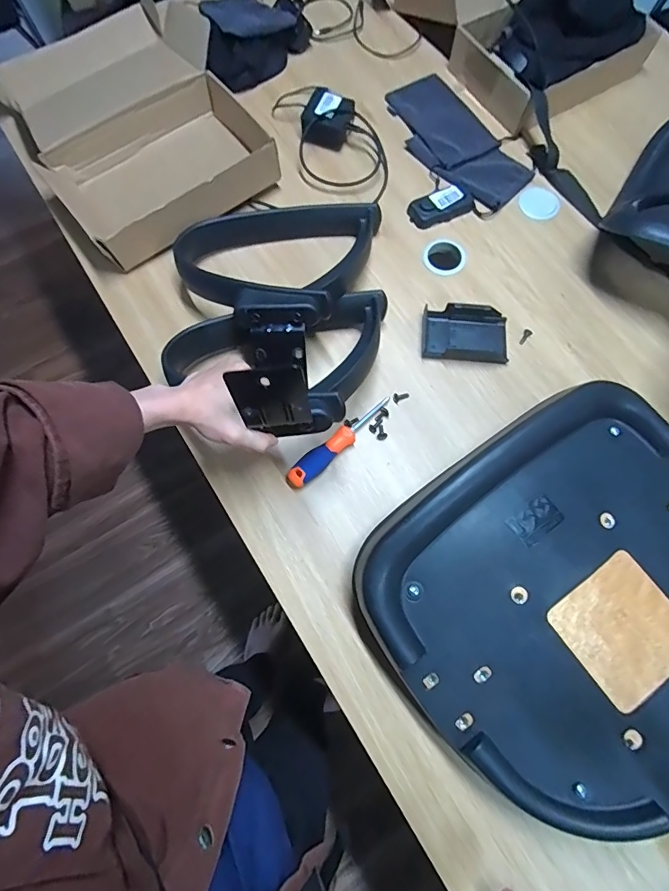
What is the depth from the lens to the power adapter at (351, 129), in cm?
77.1
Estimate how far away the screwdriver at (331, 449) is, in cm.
61.7
